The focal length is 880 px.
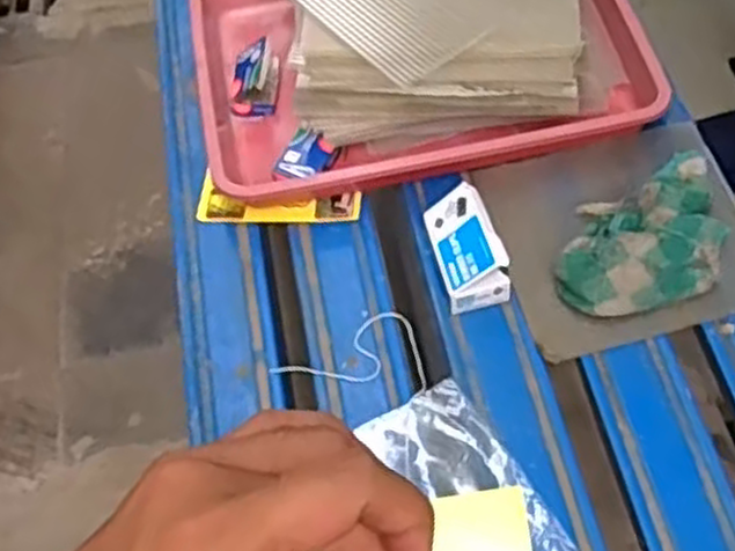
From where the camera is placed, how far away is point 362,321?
731 millimetres

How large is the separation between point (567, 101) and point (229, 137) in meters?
0.32

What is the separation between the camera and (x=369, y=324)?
726 mm

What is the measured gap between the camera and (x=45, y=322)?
1785 millimetres

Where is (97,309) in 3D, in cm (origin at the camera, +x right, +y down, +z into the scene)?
(-51.9, 6.9, 179.8)

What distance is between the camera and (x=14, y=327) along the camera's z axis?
1.78m

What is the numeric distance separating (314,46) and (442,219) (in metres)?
0.20

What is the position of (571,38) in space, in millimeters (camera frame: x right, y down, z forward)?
(180, -205, 759)

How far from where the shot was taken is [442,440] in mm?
664

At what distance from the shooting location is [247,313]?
75.1 cm

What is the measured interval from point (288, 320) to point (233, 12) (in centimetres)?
36.6

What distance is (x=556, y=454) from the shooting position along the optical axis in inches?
25.38

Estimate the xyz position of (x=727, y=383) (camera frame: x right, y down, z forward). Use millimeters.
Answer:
(284, 85, 664)

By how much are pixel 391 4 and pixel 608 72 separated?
8.46 inches

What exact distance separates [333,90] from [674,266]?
33.4 centimetres

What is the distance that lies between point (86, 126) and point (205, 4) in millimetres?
1153

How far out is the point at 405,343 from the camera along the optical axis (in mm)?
716

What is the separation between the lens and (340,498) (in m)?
0.23
